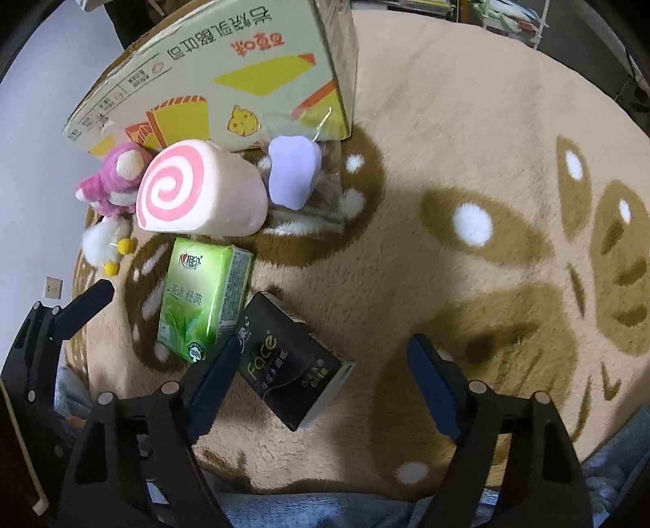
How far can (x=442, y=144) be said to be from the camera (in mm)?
133

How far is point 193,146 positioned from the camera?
98mm

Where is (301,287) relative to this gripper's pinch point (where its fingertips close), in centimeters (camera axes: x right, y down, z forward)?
(-1.4, -2.7, 0.9)

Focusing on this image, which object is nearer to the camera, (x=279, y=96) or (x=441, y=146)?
(x=279, y=96)

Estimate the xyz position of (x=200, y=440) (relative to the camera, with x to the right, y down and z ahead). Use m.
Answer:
(-0.091, 0.127, 0.137)

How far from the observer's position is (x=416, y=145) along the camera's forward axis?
0.447ft

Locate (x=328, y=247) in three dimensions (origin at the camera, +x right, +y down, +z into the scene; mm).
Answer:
(2, -12, 138)

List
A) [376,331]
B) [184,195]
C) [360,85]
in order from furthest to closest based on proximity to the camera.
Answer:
[360,85] > [376,331] > [184,195]

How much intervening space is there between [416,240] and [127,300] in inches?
9.30

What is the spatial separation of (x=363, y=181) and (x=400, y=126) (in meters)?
0.05

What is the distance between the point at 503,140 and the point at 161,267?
26.9 centimetres

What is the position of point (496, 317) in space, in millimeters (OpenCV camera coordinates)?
(92, 26, 110)

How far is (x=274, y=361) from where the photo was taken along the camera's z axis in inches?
4.28

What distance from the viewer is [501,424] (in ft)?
0.17

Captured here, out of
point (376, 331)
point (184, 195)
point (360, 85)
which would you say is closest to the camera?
point (184, 195)

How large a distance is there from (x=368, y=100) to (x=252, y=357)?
183mm

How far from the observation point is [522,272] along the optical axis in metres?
0.11

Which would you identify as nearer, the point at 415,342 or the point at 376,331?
the point at 415,342

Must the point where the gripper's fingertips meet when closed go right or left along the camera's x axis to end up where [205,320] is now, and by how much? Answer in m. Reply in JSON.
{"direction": "left", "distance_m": 0.064}

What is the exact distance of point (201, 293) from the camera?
122 mm

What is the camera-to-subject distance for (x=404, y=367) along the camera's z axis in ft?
0.39

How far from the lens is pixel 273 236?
0.486ft

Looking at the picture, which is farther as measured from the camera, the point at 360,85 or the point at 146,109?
the point at 360,85

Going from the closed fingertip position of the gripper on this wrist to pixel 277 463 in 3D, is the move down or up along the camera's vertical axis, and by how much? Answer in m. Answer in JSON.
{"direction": "down", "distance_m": 0.086}

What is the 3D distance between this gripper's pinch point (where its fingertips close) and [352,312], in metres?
0.02

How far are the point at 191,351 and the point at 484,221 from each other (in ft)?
0.59

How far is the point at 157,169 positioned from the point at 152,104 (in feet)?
0.17
